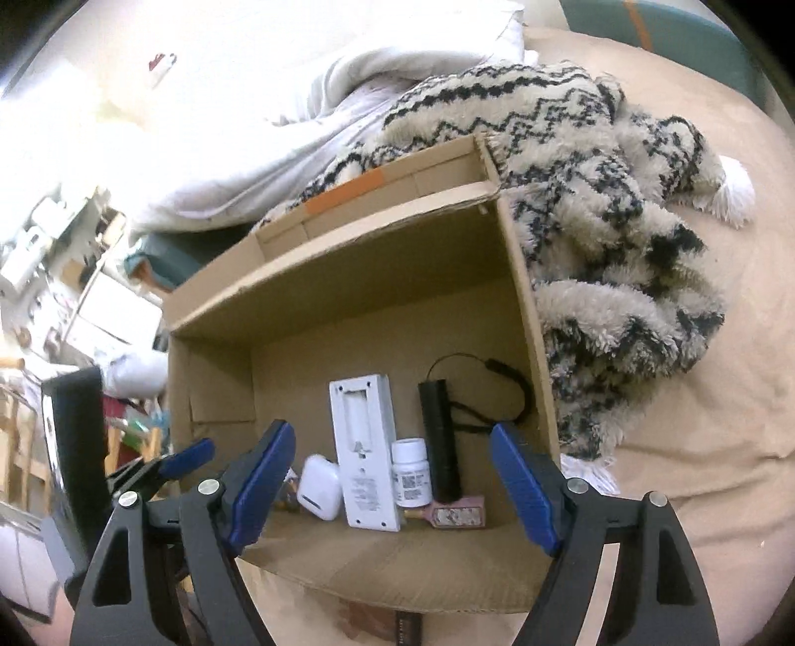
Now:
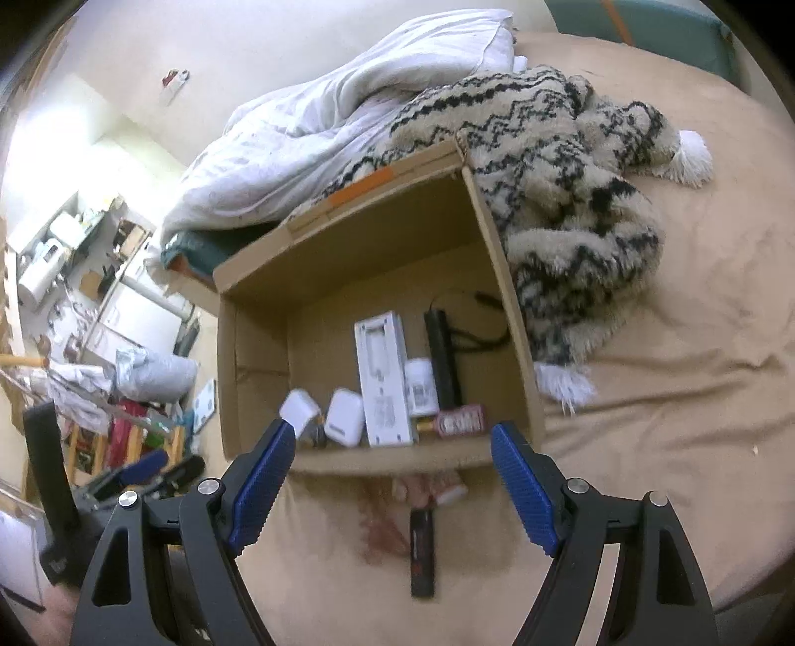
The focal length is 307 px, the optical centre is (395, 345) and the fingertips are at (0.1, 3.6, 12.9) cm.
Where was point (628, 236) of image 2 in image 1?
[694, 312]
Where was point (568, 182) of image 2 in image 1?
[621, 219]
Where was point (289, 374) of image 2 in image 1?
[256, 420]
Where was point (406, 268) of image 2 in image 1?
[399, 311]
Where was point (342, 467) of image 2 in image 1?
[314, 562]
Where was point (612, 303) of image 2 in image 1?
[652, 382]
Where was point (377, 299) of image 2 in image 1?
[360, 348]
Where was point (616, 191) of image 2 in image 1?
[684, 244]
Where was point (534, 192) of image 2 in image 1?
[574, 226]
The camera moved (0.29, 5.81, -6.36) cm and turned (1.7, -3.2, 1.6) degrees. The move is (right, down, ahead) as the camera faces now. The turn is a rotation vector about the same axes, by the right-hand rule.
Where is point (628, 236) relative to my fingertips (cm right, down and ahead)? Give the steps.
Match in image 1: (694, 312)
Lens distortion: too large to triangulate
Estimated depth ≈ 16.1 cm
Right of the camera ≈ 16.6 cm
Down from the camera ≈ -7.8 cm
Offset = (right, down, depth) − fingertips = (16.6, -7.8, 16.1) − (0.1, 3.6, 12.9) = (16.5, -11.4, 3.2) cm
Is that point where the fingertips would close? no
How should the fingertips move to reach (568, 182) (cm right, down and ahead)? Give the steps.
Match in image 1: (621, 219)
Lens distortion: too large to triangulate
Estimated depth ≈ 20.2 cm
Right of the camera ≈ 14.7 cm
Down from the camera ≈ -13.8 cm
Offset = (right, down, depth) − fingertips = (14.7, -13.8, 20.2) − (0.1, 3.6, 12.9) = (14.6, -17.4, 7.3) cm
Is that point where the fingertips would close? no
